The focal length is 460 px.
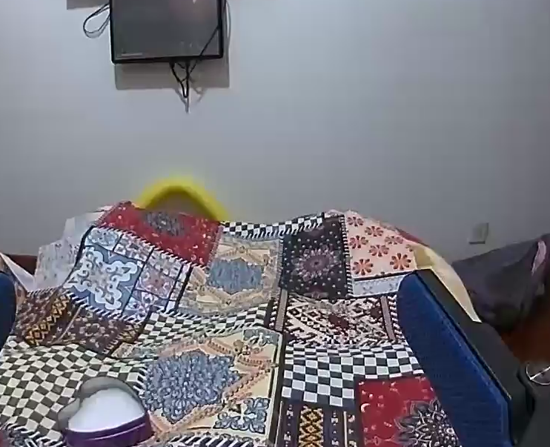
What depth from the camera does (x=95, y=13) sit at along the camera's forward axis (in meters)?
1.421

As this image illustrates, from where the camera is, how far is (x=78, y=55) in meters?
1.467

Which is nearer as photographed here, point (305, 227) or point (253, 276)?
point (253, 276)

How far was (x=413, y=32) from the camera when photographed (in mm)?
1502

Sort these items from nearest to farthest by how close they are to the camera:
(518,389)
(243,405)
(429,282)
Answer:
(518,389) < (429,282) < (243,405)

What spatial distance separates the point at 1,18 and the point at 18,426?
1589 millimetres

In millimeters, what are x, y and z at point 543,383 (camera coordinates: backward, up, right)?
(-80, -35, 57)

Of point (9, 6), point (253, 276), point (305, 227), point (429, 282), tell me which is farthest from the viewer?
point (9, 6)

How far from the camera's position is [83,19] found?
142.4 centimetres

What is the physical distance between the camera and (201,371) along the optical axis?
1.791 ft

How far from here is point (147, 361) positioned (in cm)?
58.1

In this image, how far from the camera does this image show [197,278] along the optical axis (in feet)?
2.836

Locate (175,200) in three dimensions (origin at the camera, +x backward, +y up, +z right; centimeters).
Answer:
(-162.9, 8.1, -35.9)

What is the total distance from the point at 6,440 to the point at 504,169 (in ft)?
6.025

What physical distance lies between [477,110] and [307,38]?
28.33 inches

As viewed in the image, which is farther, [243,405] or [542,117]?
[542,117]

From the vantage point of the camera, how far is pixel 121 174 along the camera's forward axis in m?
1.629

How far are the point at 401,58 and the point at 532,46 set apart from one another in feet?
1.974

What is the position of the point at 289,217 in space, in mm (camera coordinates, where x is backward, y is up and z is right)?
(-1713, 21, 54)

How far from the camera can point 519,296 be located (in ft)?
4.910

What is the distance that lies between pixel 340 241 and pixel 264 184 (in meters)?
0.753

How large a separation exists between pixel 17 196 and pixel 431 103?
165.8cm

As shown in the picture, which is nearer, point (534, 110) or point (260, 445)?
point (260, 445)
